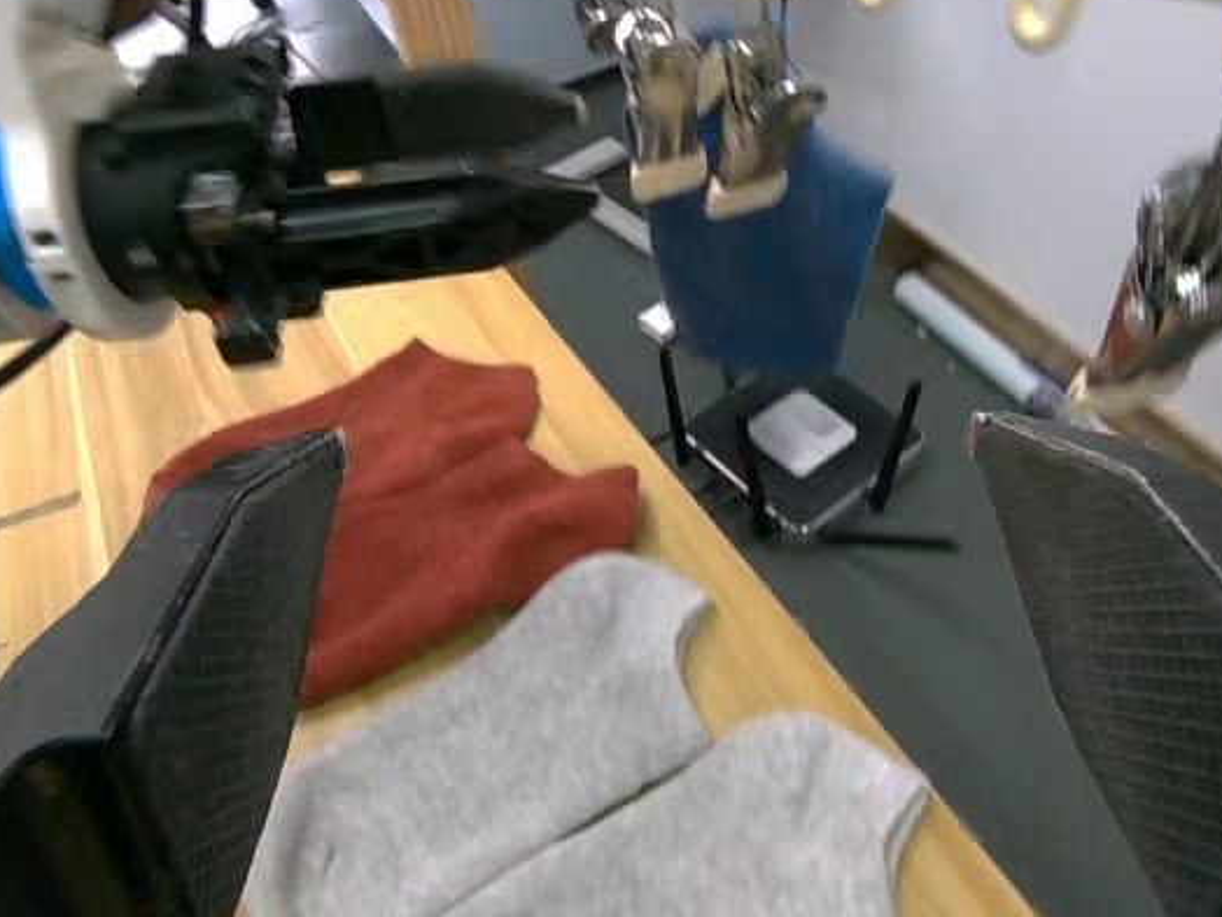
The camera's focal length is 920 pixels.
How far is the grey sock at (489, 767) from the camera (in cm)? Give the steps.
Actual size ≈ 6.9 cm
Opposite edges: (428, 686), (547, 845)
Apparent size = √((547 - 428)² + (845 - 686)²) = 199 px
Distance from the camera = focal length × actual size / apparent size = 920 × 6.9 / 199 = 31.9 cm
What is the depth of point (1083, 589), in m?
0.08
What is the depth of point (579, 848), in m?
0.29
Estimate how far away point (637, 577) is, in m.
0.35
